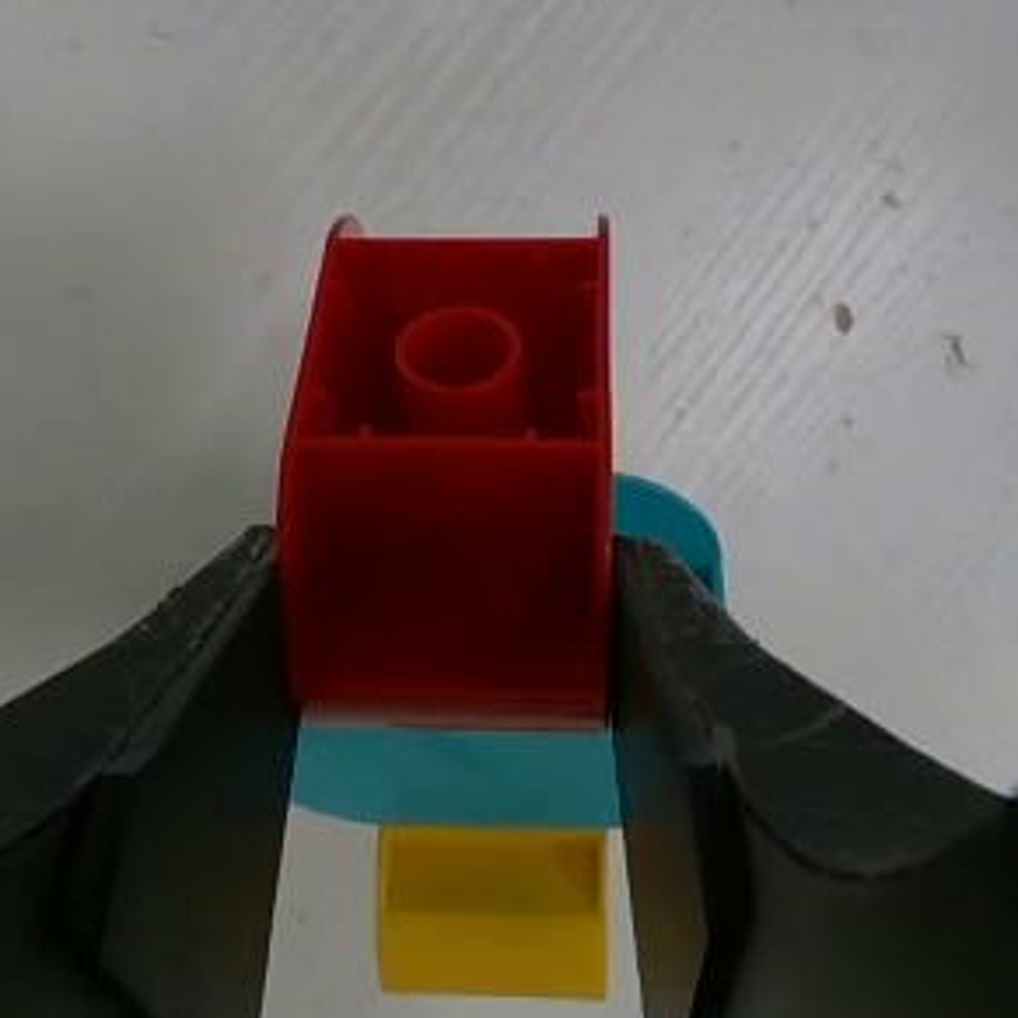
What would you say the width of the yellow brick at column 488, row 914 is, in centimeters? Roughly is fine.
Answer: Approximately 3 cm
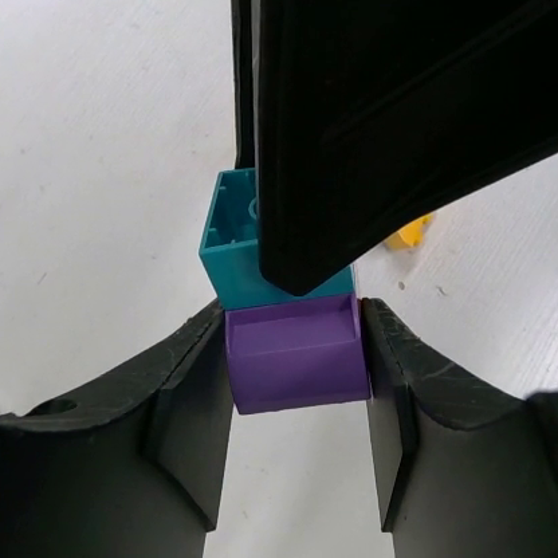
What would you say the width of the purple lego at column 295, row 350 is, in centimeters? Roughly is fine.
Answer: Approximately 3 cm
